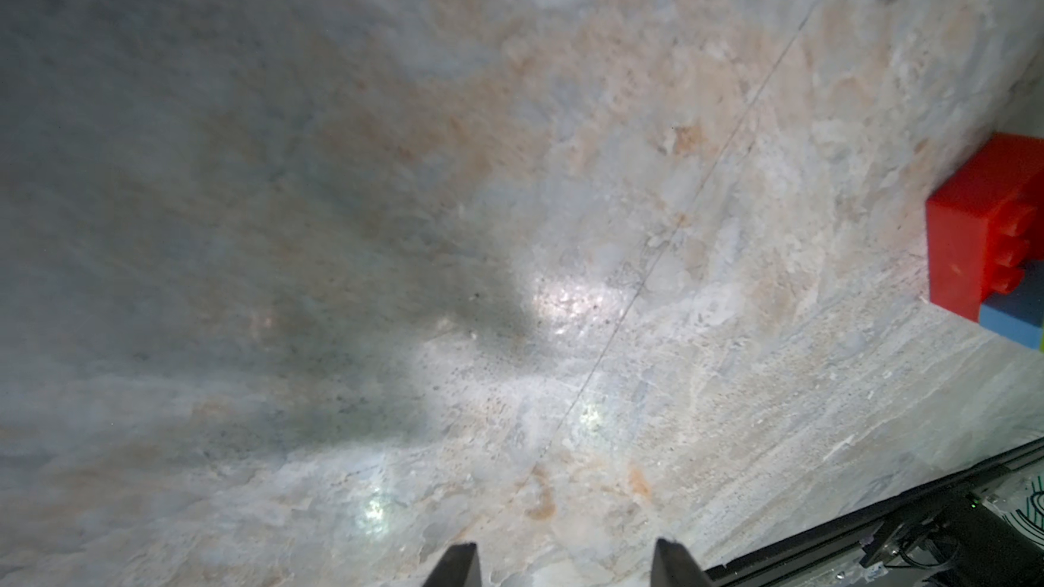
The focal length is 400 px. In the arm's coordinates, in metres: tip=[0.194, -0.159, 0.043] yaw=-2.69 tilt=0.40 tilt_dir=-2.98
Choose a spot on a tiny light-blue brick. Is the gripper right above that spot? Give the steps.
Tiny light-blue brick: at (1011, 315)
Going straight down, the gripper lands at: (517, 442)
Offset right in the image: about 0.176 m
Offset up in the image: about 0.020 m
Image right, in the arm's axes = (cos(yaw), sin(yaw)) = (cos(-2.69), sin(-2.69)) = (-0.900, -0.436)
Image up, in the arm's axes = (-sin(yaw), cos(yaw)) = (0.436, -0.900)
Move = offset right * image right + offset up * image up = 0.176 * (-0.900, -0.436) + 0.020 * (0.436, -0.900) = (-0.150, -0.095) m
Target = tip + move = (0.194, -0.159) + (-0.150, -0.095) = (0.044, -0.254) m
Distance to move = sqrt((-0.150)^2 + (-0.095)^2) = 0.178 m
Lined up (within 0.02 m)? 0.178 >= 0.02, so no
